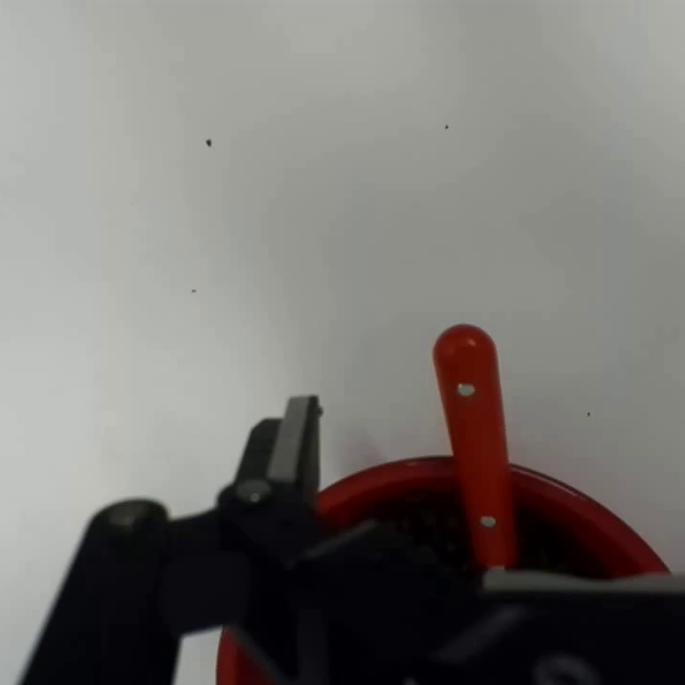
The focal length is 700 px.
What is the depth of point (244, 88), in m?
0.28
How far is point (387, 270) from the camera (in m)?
0.28
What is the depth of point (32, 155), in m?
0.30
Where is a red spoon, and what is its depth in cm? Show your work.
Position in the image: (465, 353)
Opposite edges: (452, 449), (505, 443)
Size in pixels = √((505 − 452)² + (449 − 443)²) = 53 px
Actual size ≈ 1.6 cm
Distance from the camera = focal length × actual size ÷ size in pixels = 700 × 1.6 ÷ 53 = 21.1 cm
